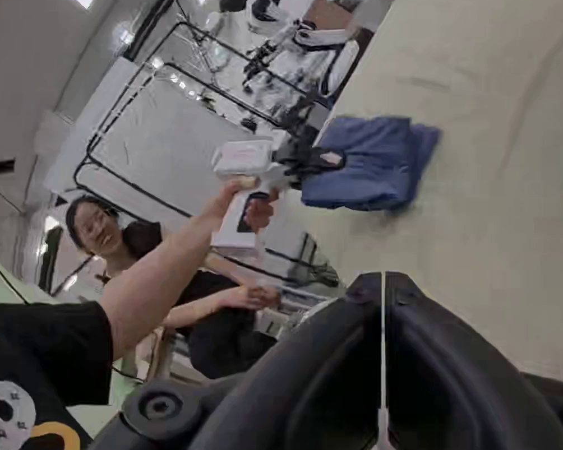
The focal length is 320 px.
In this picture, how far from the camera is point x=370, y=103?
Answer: 0.815 metres.
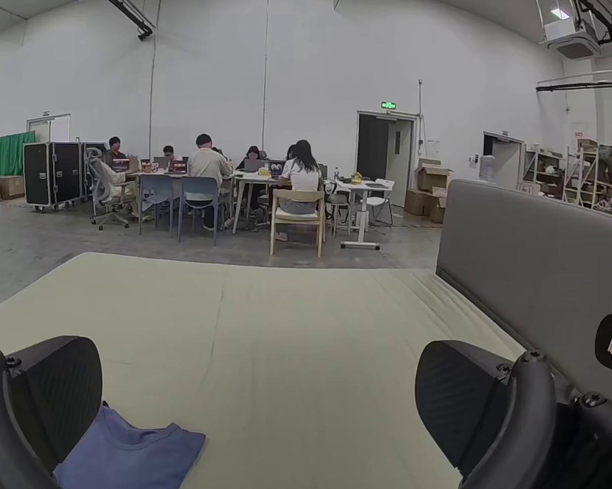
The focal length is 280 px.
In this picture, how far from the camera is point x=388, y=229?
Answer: 4.539 metres.
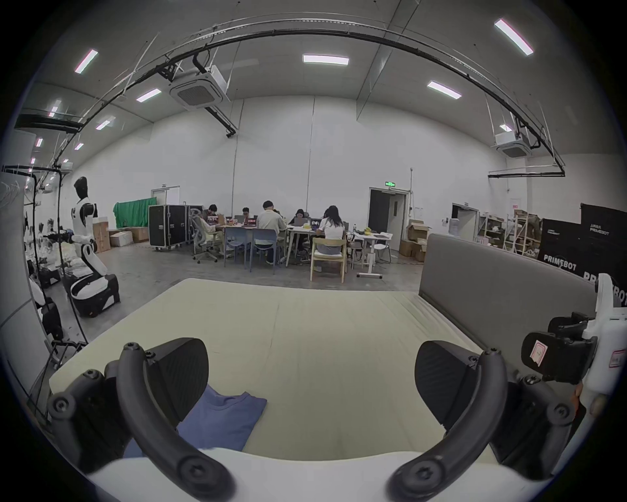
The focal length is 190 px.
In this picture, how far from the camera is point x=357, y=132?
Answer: 5.367 metres.
